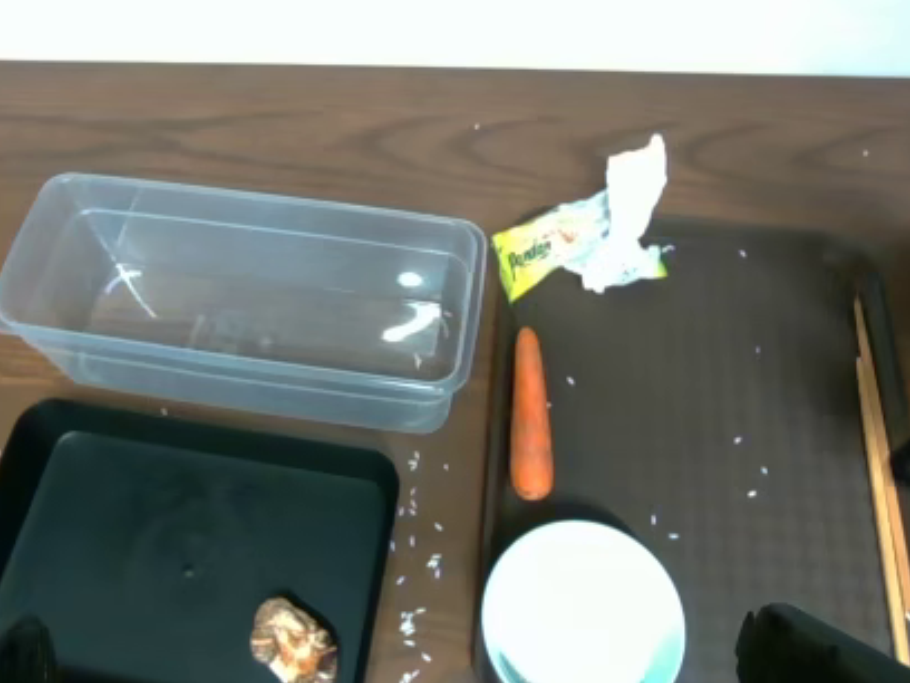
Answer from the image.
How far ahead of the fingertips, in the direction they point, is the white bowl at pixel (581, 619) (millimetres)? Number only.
276
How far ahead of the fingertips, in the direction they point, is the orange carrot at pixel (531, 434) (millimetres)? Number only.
365
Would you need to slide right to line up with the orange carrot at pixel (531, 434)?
yes
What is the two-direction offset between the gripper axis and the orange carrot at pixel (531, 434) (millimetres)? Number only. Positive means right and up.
+90, -176
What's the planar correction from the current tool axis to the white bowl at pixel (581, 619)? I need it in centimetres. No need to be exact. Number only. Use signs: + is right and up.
+11, -26
